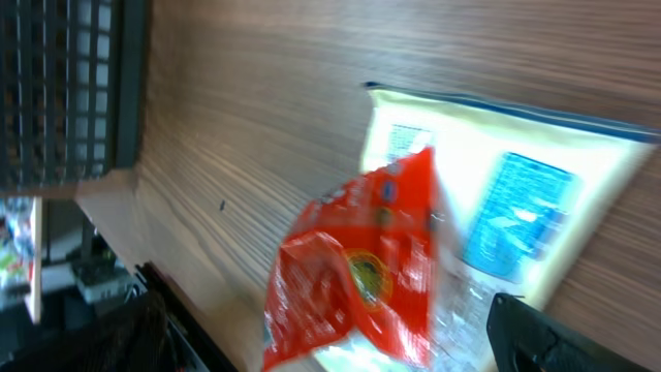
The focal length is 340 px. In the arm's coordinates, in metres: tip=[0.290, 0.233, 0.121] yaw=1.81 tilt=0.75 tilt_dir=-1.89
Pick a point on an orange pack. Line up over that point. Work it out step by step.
Orange pack: at (352, 279)
Where the gripper would land: (451, 242)
Error right in the picture ≈ -0.038 m
Error up in the picture ≈ -0.018 m
Picture right, in the arm's axes = (cos(yaw), sin(yaw)) = (cos(1.81), sin(1.81)) = (-0.237, 0.972)
Picture up, in the arm's axes = (-sin(yaw), cos(yaw)) = (-0.972, -0.237)
Move = error right × picture right + error up × picture up = -0.038 × (-0.237, 0.972) + (-0.018) × (-0.972, -0.237) = (0.027, -0.033) m
New position = tip + move = (0.290, 0.233) + (0.027, -0.033) = (0.317, 0.200) m
Distance to move = √(0.027² + (-0.033)²) = 0.043 m
Lined up already (within 0.02 m)? 0.043 ≥ 0.02, so no
